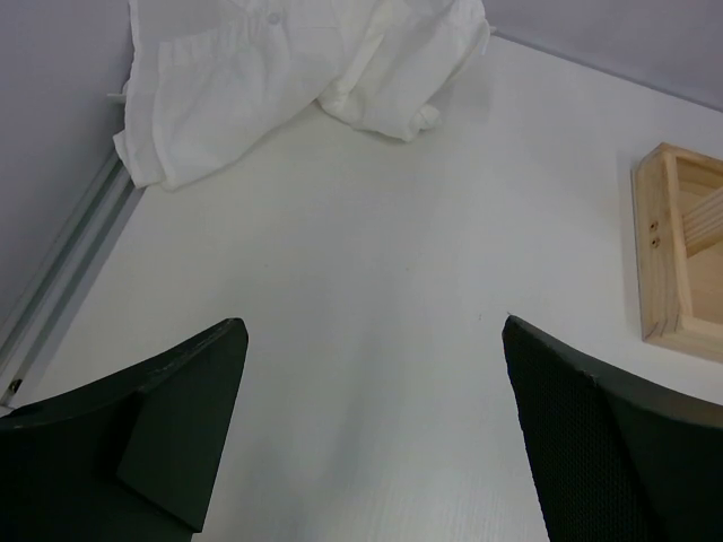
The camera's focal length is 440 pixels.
- Tell me which of the point at (559, 72) and the point at (8, 315) sits nearer to the lens.
- the point at (8, 315)
- Q: distance between the point at (27, 291) and the point at (496, 366)? [centimeters] A rough figure will do.
- 43 cm
- Compare the depth of the point at (661, 67) and the point at (496, 366). Which is farther?
- the point at (661, 67)
